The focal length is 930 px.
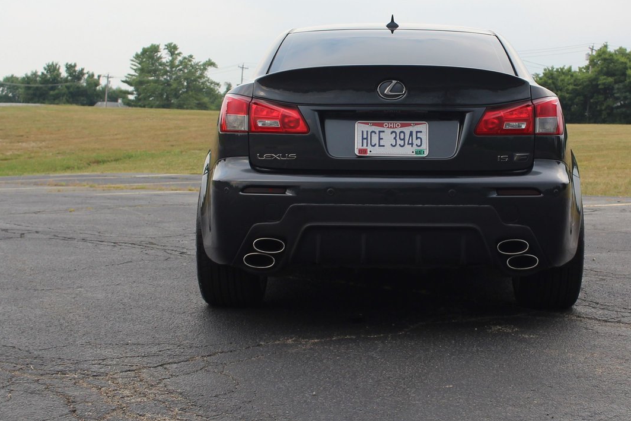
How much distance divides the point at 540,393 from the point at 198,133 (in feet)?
150

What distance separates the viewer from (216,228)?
4.48 meters

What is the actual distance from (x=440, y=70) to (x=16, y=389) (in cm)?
228

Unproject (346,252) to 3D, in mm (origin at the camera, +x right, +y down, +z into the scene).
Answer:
(145, 193, 4321)

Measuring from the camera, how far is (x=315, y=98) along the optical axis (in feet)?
14.4

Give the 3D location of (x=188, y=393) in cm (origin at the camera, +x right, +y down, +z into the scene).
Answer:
(-46, 67, 356)

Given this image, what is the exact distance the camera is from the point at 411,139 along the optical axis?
4.32 meters

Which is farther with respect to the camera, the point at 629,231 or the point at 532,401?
the point at 629,231

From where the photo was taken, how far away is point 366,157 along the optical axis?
4.31 meters

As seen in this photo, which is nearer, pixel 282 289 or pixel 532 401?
pixel 532 401

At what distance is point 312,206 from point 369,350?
0.69 meters

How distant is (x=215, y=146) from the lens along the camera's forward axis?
185 inches

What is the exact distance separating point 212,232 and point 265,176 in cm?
39

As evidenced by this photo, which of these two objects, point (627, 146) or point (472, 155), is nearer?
point (472, 155)

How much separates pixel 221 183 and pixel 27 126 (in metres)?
49.0

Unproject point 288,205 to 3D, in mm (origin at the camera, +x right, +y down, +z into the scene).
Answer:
(-121, -23, 4304)

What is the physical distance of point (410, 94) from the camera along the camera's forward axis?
4333 millimetres

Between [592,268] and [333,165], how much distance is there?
9.52ft

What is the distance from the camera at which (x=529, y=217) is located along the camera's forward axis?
14.0 ft

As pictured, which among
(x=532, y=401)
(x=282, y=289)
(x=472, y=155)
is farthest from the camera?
(x=282, y=289)

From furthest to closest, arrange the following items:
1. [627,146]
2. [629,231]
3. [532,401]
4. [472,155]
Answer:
[627,146] → [629,231] → [472,155] → [532,401]

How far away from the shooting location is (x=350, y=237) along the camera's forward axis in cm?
429

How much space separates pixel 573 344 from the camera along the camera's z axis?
4238 millimetres
